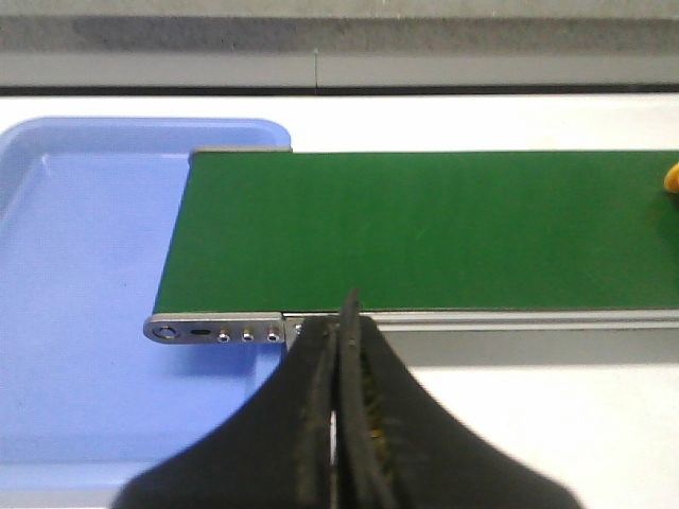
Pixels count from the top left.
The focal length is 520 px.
What's the distance from my viewpoint to the point at 589,291? No need to be exact.
33 centimeters

What's the z-distance of the point at 394,99 from the camera? No need to be exact.
58 centimeters

I need the actual distance from the point at 394,99 to the point at 9,213, not the on-screen one. No need to be exact.
39 centimeters

The point at 366,73 and the point at 85,244: distance? No need to be exact.
33 centimeters

From the camera, how far is the point at 85,244? No need to be exact.
42 centimeters

Which is farther from the spot the photo was taken from, the point at 9,213 or the point at 366,73?
the point at 366,73

Say how far the point at 499,116 is from the point at 572,178. No need to be exact.
18 centimeters

How far off is the point at 499,116 from whoever took this picture? No need to be exact.
56 centimeters

